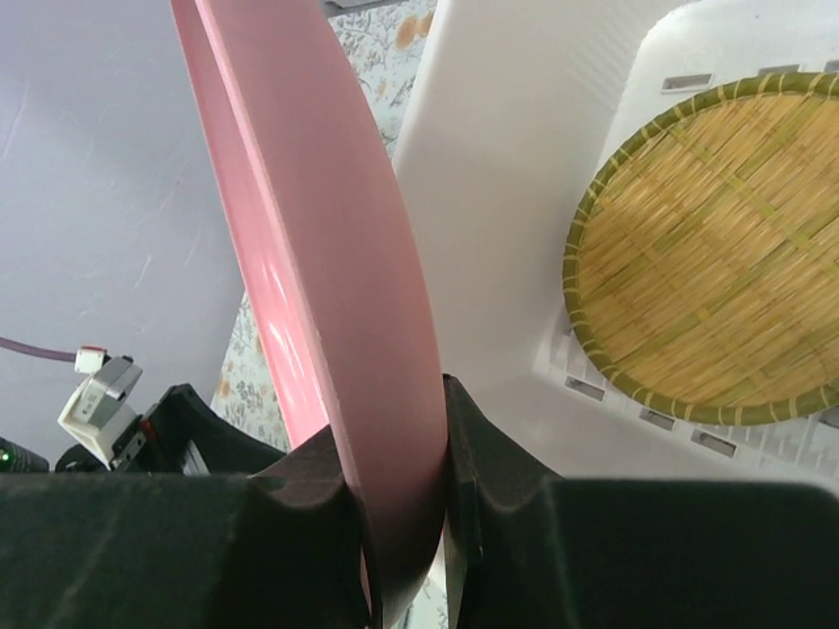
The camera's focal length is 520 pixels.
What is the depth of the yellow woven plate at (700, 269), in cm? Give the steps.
Actual size ≈ 17.5 cm
Edges: (701, 95), (701, 421)
Apparent size = 421 − 95 = 326 px
Distance = focal length × actual size / apparent size = 520 × 17.5 / 326 = 27.9 cm
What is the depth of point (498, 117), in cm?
29.1
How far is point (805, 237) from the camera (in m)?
0.24
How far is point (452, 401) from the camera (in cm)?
11.7
